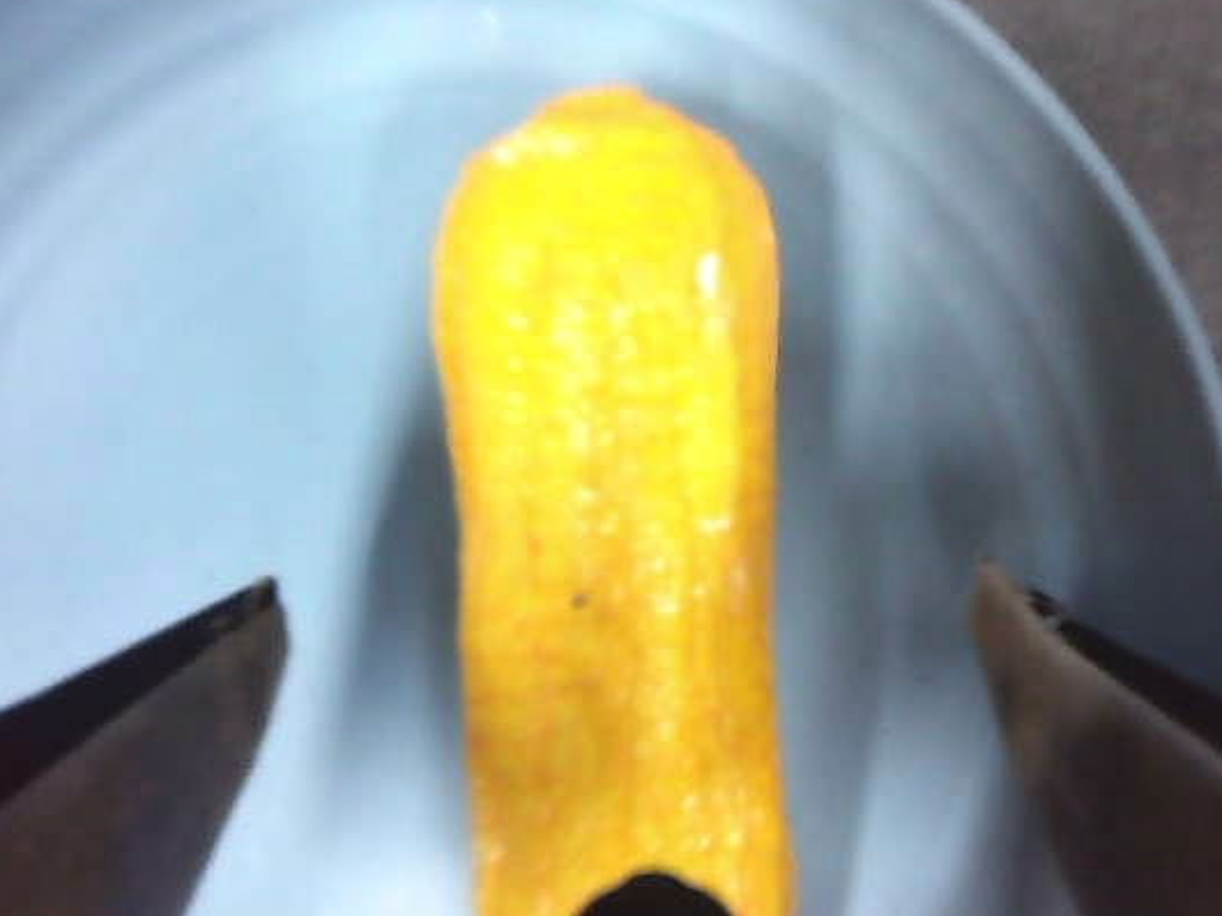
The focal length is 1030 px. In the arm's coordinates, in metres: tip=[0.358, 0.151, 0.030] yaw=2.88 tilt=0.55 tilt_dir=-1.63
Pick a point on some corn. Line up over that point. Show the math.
Corn: at (608, 482)
Spot straight below the gripper: (636, 606)
Error right in the image: about 0.000 m
Error up in the image: about 0.013 m
Image right, in the arm's axes = (cos(yaw), sin(yaw)) = (cos(2.88), sin(2.88)) = (-0.966, 0.259)
Image up, in the arm's axes = (-sin(yaw), cos(yaw)) = (-0.259, -0.966)
Move = error right * image right + error up * image up = 0.000 * (-0.966, 0.259) + 0.013 * (-0.259, -0.966) = (-0.003, -0.013) m
New position = tip + move = (0.358, 0.151) + (-0.003, -0.013) = (0.355, 0.138) m
Distance to move = sqrt((-0.003)^2 + (-0.013)^2) = 0.013 m
Lined up already (within 0.02 m)? 0.013 < 0.02, so yes
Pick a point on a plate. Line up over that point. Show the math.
Plate: at (162, 272)
Spot straight below the gripper: (636, 606)
Error right in the image: about -0.073 m
Error up in the image: about 0.048 m
Image right, in the arm's axes = (cos(yaw), sin(yaw)) = (cos(2.88), sin(2.88)) = (-0.966, 0.259)
Image up, in the arm's axes = (-sin(yaw), cos(yaw)) = (-0.259, -0.966)
Move = error right * image right + error up * image up = -0.073 * (-0.966, 0.259) + 0.048 * (-0.259, -0.966) = (0.058, -0.065) m
New position = tip + move = (0.358, 0.151) + (0.058, -0.065) = (0.416, 0.086) m
Distance to move = sqrt(0.058^2 + (-0.065)^2) = 0.087 m
Lined up already (within 0.02 m)? 0.087 >= 0.02, so no
